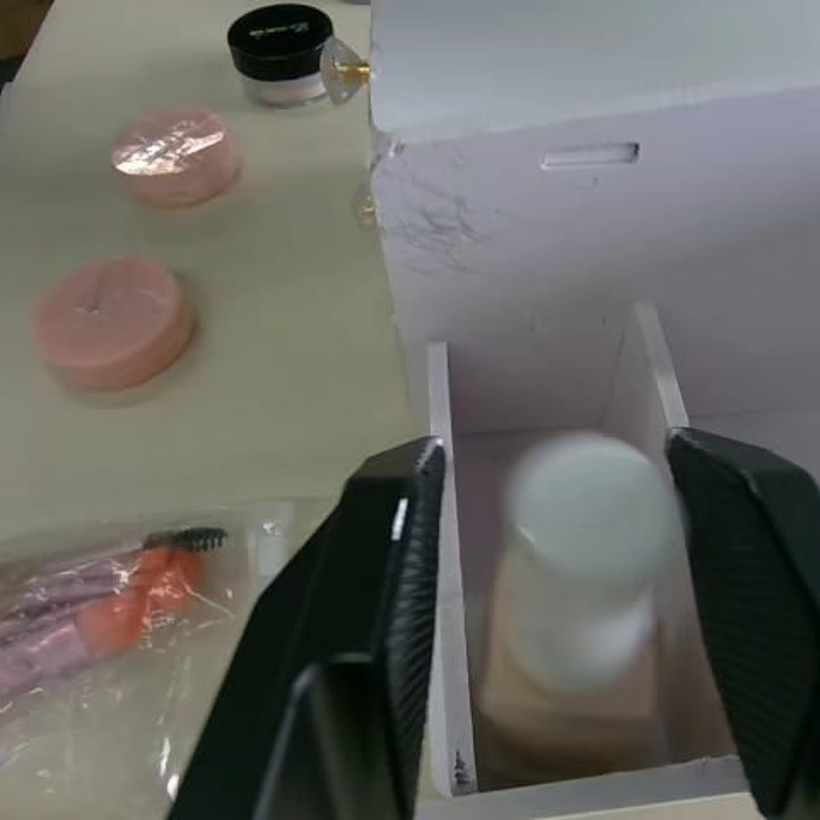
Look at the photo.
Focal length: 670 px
[request] What's the actual width across the pale pink disc at (115, 320)? A rough figure will do. Don't use digits.
[reply] five centimetres
[request] How much distance separates the camera from the pale pink disc at (115, 320)? A rough figure will do. Don't use digits.
[reply] twenty-five centimetres
